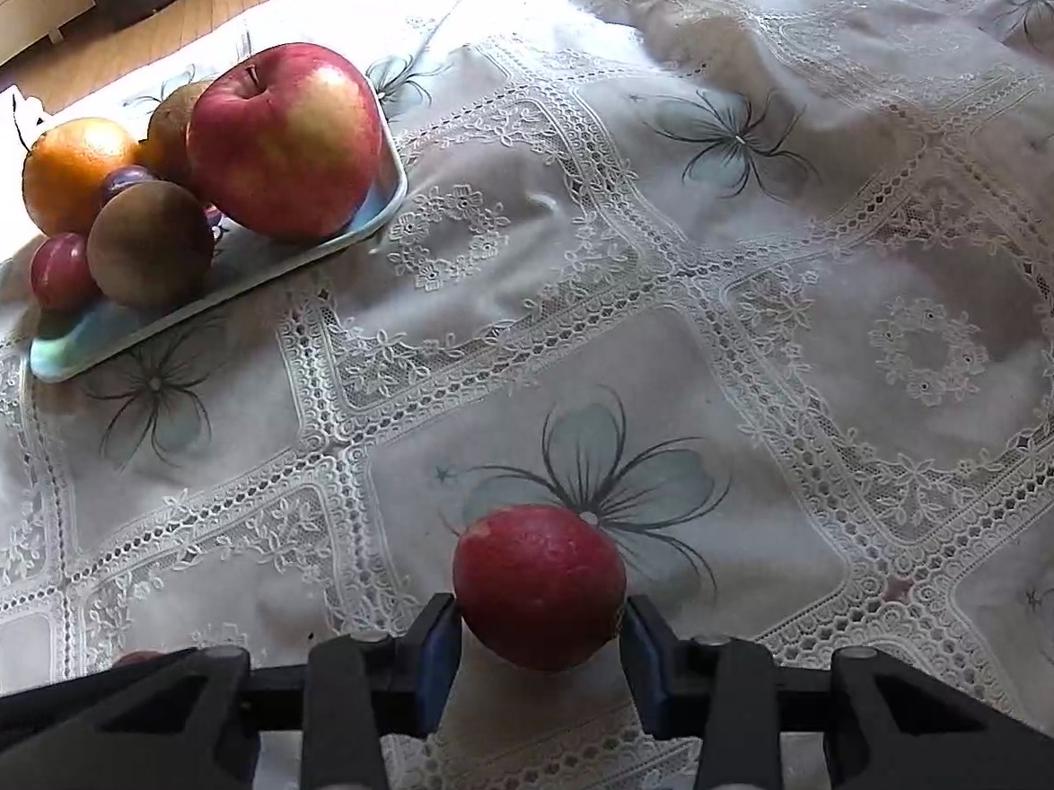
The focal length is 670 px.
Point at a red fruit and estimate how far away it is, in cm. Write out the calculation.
Position in the image: (540, 580)
Edges: (453, 588), (625, 588)
Apparent size = 625 - 453 = 172 px
Actual size ≈ 3.5 cm
Distance from the camera = focal length * actual size / apparent size = 670 * 3.5 / 172 = 13.6 cm
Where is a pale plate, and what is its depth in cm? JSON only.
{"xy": [67, 345], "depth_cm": 24.3}
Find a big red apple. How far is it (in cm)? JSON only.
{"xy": [286, 130], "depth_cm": 19.6}
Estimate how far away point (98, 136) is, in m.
0.246
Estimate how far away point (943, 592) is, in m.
0.158
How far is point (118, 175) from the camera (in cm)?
24.0
